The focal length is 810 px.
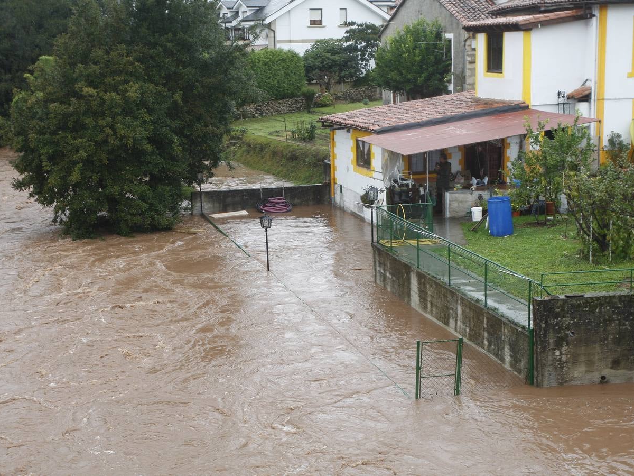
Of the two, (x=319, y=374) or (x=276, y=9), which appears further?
(x=276, y=9)

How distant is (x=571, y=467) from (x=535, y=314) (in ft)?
8.93

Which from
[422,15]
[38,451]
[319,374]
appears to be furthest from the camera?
[422,15]

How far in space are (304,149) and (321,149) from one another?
897mm

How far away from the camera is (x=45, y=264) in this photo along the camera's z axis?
23552mm

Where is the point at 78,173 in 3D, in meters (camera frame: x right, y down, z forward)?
(-7.44, -2.01, 25.24)

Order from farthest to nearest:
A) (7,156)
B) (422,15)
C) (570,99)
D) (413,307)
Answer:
(7,156) > (422,15) > (570,99) > (413,307)

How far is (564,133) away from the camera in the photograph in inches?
779

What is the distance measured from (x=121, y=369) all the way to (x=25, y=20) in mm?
45841

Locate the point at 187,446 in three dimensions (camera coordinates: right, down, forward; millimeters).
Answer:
(-2010, 3230, 12509)

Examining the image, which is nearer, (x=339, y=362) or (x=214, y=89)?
(x=339, y=362)

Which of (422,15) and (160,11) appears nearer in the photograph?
(160,11)

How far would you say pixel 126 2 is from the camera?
26.8m

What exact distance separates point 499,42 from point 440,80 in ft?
38.9

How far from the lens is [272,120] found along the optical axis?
49.5 m

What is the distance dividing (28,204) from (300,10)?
93.6 feet

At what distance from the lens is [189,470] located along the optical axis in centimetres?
1181

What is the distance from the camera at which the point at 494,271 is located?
589 inches

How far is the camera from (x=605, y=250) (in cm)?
1671

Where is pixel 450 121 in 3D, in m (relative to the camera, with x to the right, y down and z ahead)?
(4.13, -3.59, 24.97)

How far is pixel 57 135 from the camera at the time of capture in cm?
2566

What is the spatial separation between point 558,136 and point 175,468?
1270cm

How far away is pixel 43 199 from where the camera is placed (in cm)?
2649
